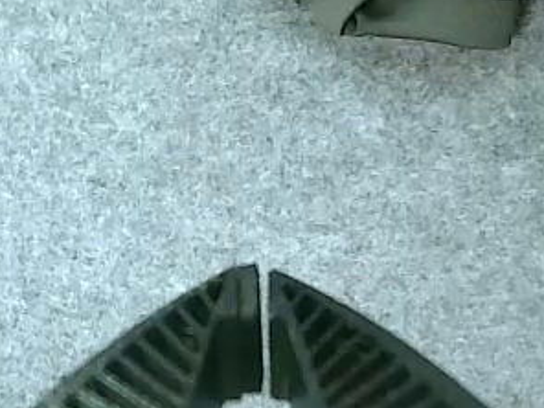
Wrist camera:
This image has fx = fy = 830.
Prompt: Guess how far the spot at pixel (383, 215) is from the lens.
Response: Estimated at 0.290 meters.

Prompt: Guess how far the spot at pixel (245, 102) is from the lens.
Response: Estimated at 0.305 meters.

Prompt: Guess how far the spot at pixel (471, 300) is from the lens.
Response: Estimated at 0.282 meters.

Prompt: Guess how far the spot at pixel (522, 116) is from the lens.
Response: Estimated at 0.268 meters.

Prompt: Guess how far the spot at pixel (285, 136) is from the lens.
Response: Estimated at 0.300 meters.

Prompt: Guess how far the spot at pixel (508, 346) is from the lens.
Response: Estimated at 0.278 meters.

